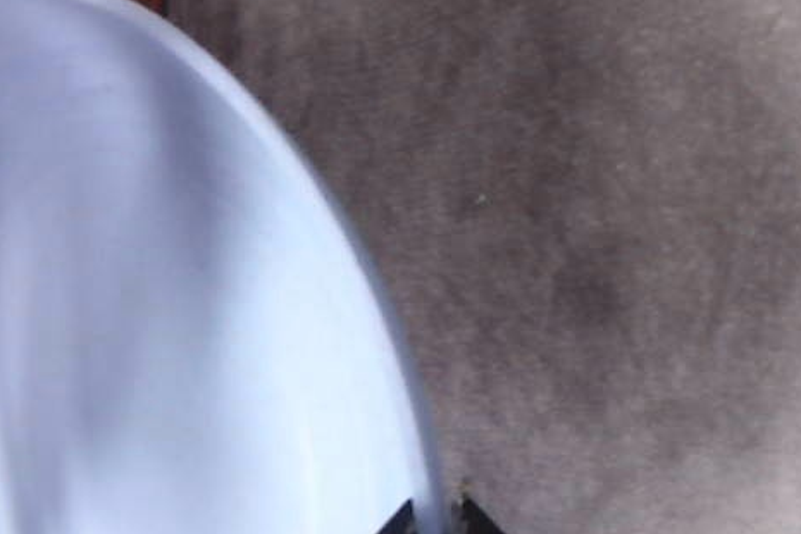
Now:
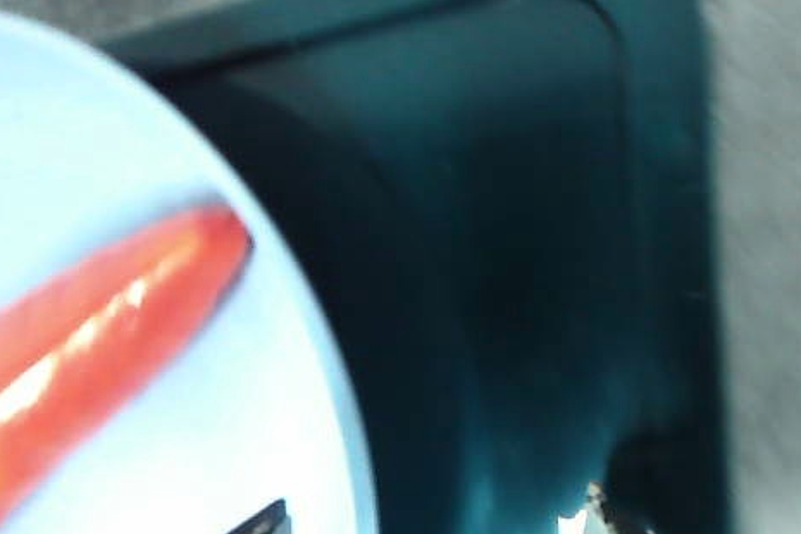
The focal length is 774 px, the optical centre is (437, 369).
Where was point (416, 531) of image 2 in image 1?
out of view
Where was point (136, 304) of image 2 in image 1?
out of view
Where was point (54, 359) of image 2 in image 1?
out of view
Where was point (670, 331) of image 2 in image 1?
out of view
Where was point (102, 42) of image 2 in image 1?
out of view
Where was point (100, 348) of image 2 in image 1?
out of view
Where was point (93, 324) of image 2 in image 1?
out of view
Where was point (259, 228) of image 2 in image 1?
out of view
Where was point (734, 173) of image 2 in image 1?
out of view
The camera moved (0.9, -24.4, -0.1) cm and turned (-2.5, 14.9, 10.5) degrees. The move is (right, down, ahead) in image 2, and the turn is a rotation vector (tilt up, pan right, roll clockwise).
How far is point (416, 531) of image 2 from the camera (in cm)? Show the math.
Match in image 1: out of view, so can't triangulate
Depth by eye: about 16.4 cm
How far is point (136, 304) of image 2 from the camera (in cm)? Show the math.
Match in image 1: out of view, so can't triangulate
Depth by eye: about 14.8 cm
